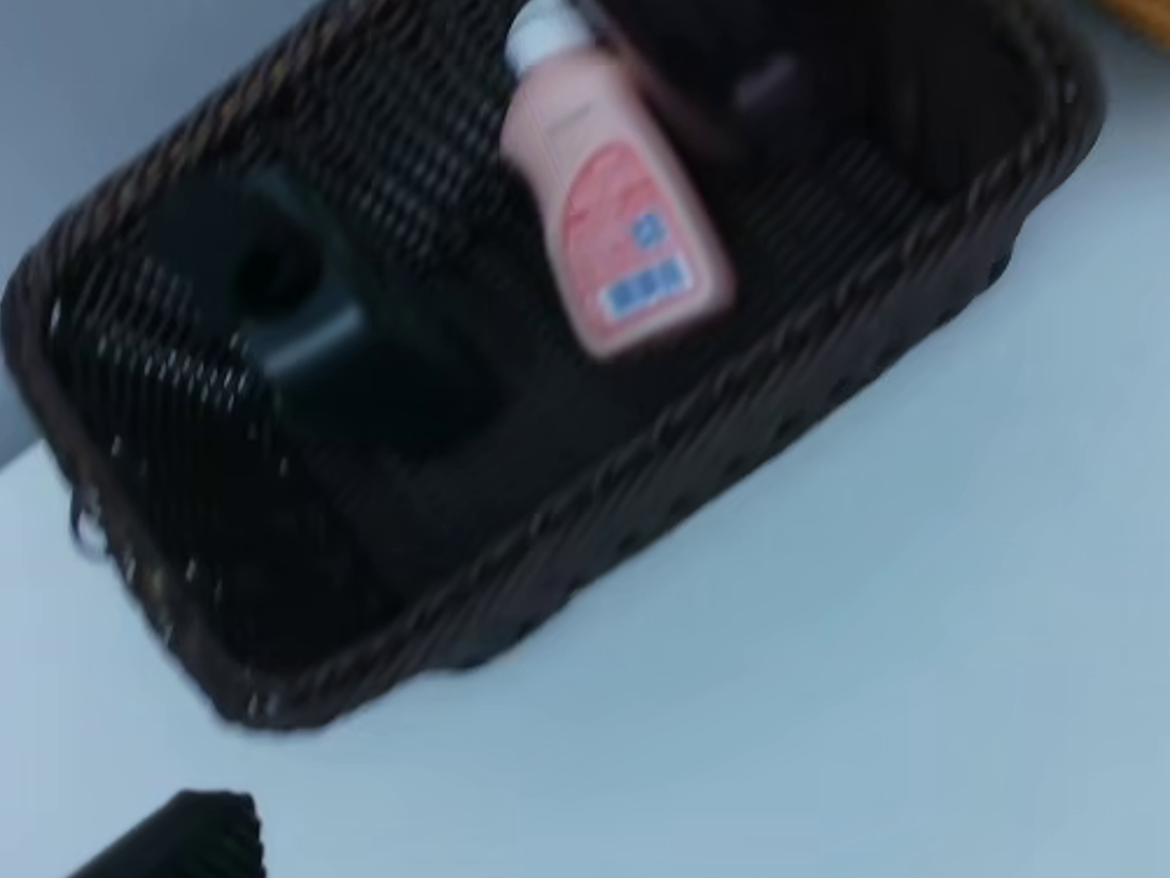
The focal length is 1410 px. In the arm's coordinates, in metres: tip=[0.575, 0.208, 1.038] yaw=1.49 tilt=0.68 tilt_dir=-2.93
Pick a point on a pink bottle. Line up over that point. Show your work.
Pink bottle: pixel (613, 208)
Where the gripper would land: (935, 833)
Gap right in the image ≈ -0.085 m
Gap up in the image ≈ 0.188 m
Image right, in the arm's axes = (cos(yaw), sin(yaw)) = (cos(1.49), sin(1.49)) = (0.081, 0.997)
Image up, in the arm's axes = (-sin(yaw), cos(yaw)) = (-0.997, 0.081)
Move = gap right × image right + gap up × image up = -0.085 × (0.081, 0.997) + 0.188 × (-0.997, 0.081) = (-0.194, -0.070) m
Target = tip + move = (0.575, 0.208) + (-0.194, -0.070) = (0.381, 0.138) m
Length of the move = √((-0.194)² + (-0.070)²) = 0.206 m
Lined up before moving (within 0.02 m)? 0.206 ≥ 0.02, so no
